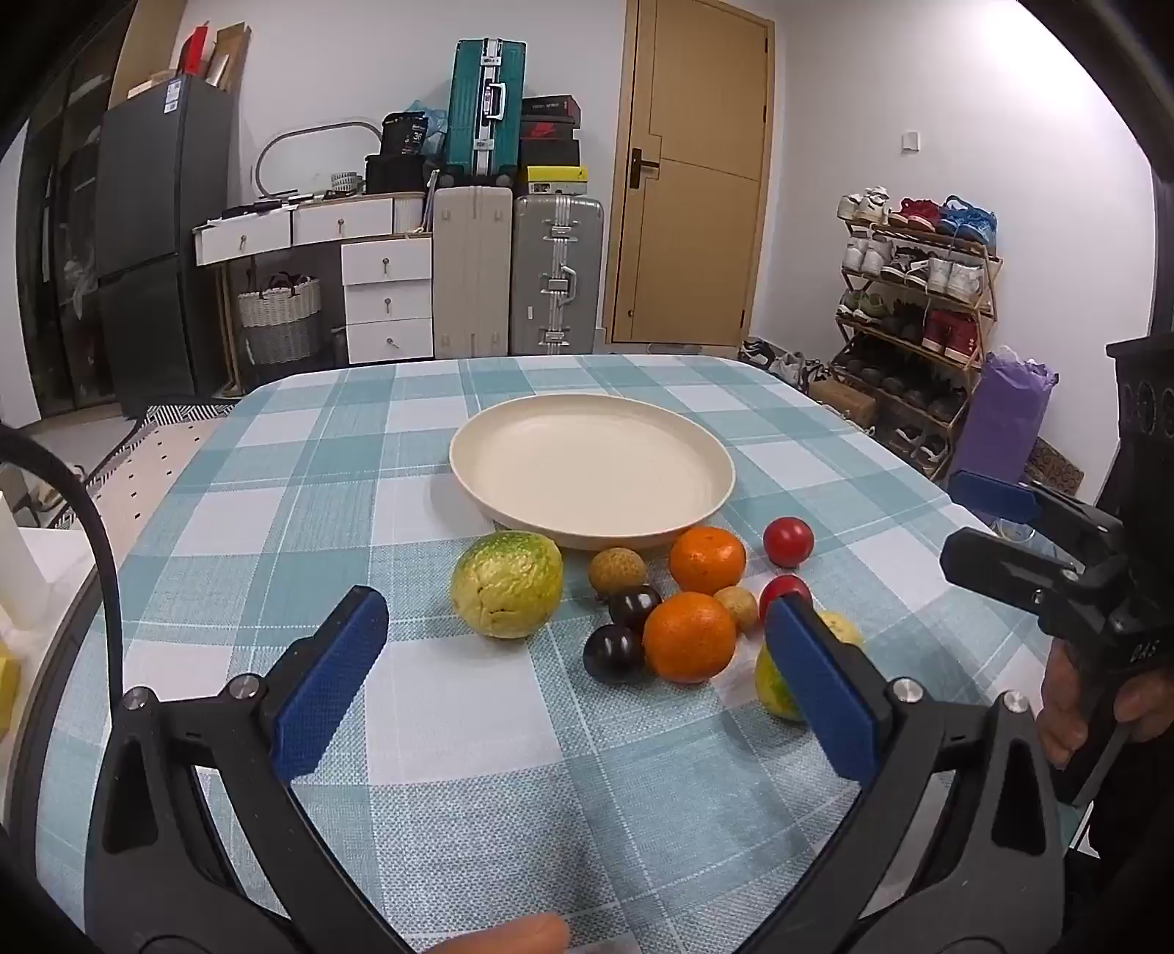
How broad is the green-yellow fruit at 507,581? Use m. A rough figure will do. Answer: 0.05 metres or so.
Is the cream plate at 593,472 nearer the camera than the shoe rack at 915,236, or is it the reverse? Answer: It looks like the cream plate is nearer.
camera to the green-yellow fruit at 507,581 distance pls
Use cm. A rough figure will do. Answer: Looks like 18 centimetres.
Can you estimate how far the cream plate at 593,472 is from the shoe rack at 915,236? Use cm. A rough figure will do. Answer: Approximately 173 centimetres.
